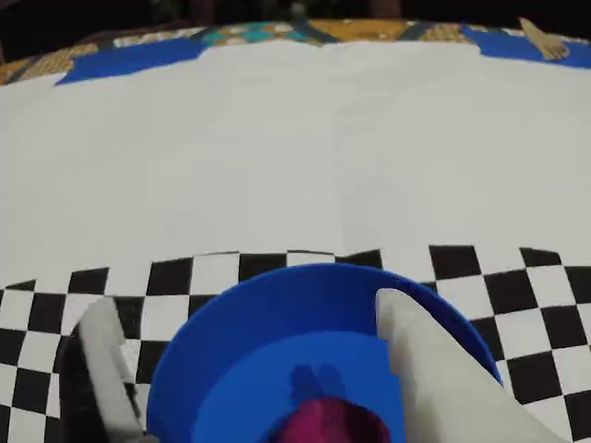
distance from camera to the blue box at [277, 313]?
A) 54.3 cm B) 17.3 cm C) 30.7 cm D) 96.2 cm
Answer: B
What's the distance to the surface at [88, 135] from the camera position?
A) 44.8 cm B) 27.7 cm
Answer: B
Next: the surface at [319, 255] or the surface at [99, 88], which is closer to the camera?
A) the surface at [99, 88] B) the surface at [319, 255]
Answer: B
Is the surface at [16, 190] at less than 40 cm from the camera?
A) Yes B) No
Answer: A
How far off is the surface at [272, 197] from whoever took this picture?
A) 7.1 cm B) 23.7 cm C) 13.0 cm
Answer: B
